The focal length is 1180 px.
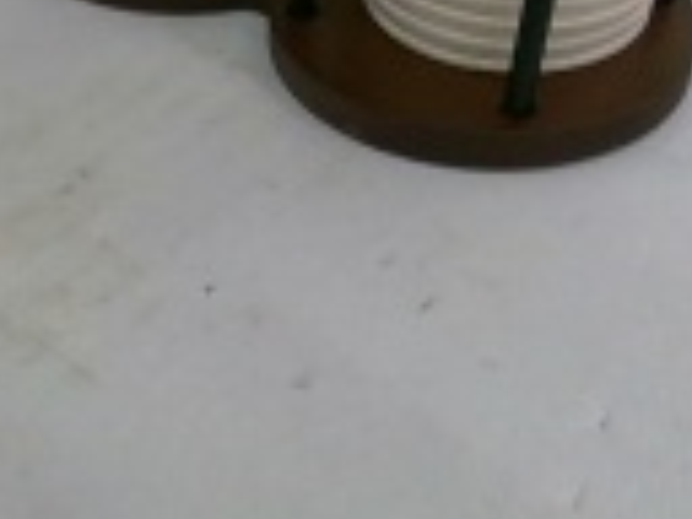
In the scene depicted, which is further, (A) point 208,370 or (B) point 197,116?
(B) point 197,116

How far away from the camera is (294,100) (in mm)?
290

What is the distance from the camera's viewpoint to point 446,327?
0.771ft

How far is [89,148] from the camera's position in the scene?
0.274 m

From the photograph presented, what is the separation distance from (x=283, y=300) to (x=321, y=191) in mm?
35

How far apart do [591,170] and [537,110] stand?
0.018 meters

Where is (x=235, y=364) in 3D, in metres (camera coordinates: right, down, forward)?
(-0.022, 0.020, 0.226)

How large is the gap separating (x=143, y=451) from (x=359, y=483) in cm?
3.9

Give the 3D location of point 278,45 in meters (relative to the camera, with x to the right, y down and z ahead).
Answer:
(-0.017, -0.052, 0.291)

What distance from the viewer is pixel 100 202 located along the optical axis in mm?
259

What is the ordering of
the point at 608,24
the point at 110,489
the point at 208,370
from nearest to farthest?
the point at 110,489 < the point at 208,370 < the point at 608,24

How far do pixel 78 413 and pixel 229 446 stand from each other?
29mm

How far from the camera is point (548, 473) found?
8.27 inches

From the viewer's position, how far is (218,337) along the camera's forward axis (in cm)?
23.1

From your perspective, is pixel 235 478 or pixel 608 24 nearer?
pixel 235 478

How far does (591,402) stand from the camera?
8.76 inches

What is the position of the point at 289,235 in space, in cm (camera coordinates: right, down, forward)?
(-1.3, -0.5, 25.4)

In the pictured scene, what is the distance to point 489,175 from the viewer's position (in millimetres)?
270

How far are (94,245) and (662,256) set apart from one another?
0.119 metres

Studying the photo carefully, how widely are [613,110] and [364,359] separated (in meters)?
0.089

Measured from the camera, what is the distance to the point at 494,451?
0.213 metres

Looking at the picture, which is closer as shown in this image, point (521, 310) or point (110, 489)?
point (110, 489)

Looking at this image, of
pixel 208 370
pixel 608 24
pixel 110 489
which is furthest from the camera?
pixel 608 24
